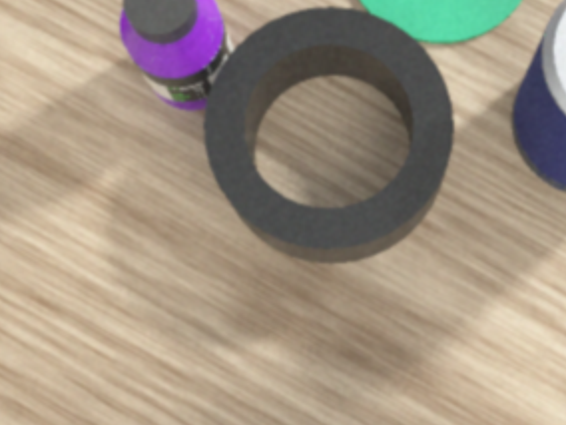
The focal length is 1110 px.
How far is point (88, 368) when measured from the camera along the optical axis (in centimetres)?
53.4

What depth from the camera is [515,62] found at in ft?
1.788

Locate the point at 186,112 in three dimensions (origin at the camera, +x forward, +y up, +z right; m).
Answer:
(0.553, 0.049, -0.047)

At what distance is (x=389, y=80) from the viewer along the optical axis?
1.694ft

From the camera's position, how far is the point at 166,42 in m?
0.476

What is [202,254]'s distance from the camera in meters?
0.539

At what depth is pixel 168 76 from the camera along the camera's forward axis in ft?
1.636

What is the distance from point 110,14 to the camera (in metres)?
0.565

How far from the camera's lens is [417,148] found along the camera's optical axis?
1.613 ft

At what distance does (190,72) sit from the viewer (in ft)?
1.633
